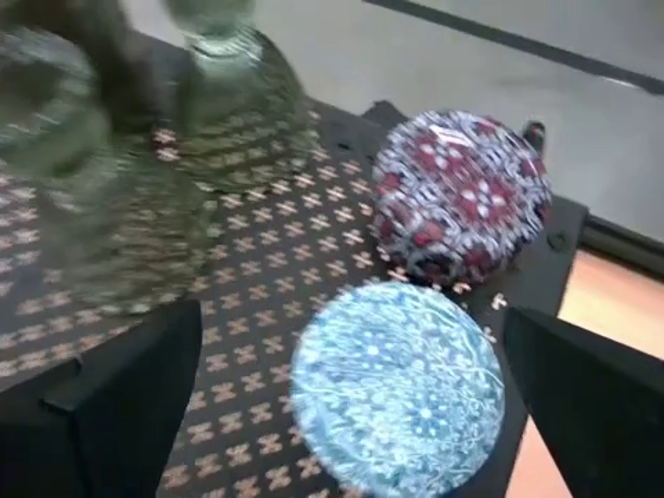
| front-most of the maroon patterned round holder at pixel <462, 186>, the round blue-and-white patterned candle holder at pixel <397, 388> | the round blue-and-white patterned candle holder |
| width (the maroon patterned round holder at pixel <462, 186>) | 61 mm |
